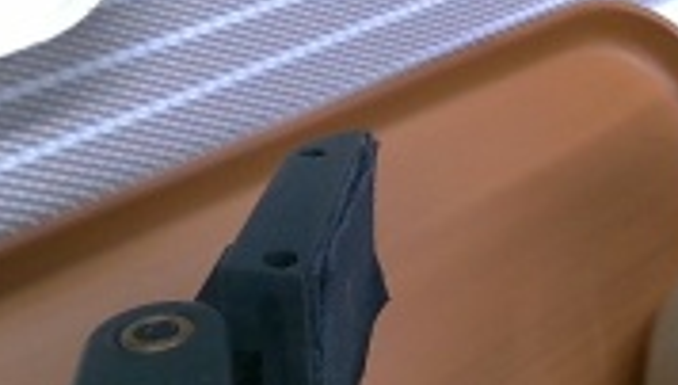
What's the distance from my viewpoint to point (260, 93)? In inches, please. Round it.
7 inches

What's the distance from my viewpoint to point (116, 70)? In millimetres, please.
176 millimetres

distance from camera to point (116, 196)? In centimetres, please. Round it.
15 centimetres

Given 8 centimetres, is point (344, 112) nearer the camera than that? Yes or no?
No

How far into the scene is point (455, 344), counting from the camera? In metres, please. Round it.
0.18 metres

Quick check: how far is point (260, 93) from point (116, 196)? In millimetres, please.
45 millimetres

